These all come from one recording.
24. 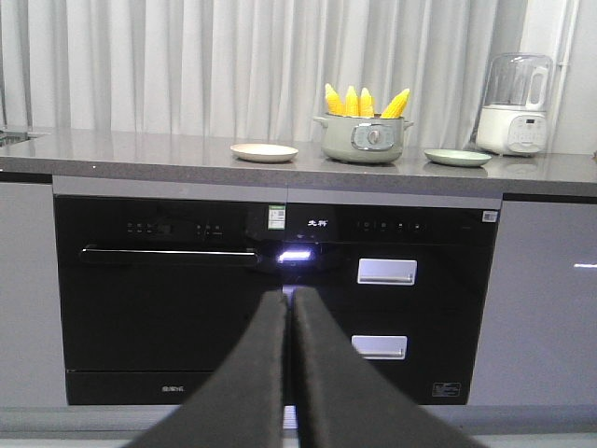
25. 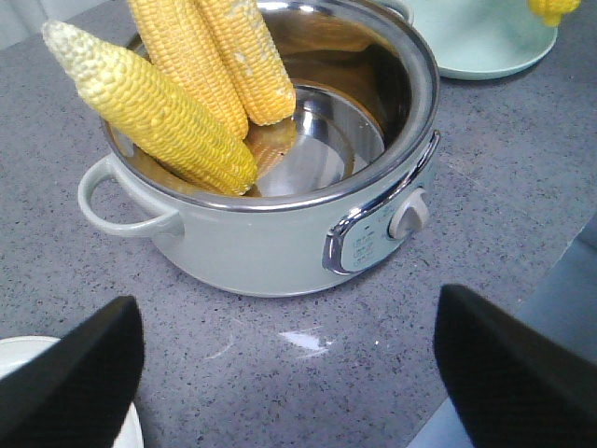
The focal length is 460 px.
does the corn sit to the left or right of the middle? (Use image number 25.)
left
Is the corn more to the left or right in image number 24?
right
